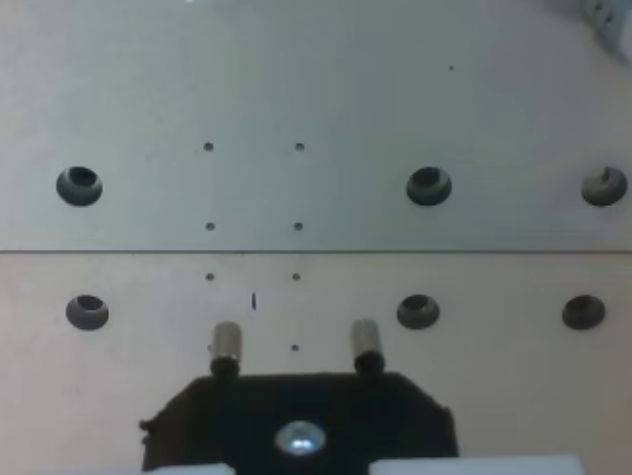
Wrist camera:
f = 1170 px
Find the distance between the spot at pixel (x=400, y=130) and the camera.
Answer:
~46.3cm
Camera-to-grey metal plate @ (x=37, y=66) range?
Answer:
~44.1cm
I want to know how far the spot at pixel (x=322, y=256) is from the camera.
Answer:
~49.1cm
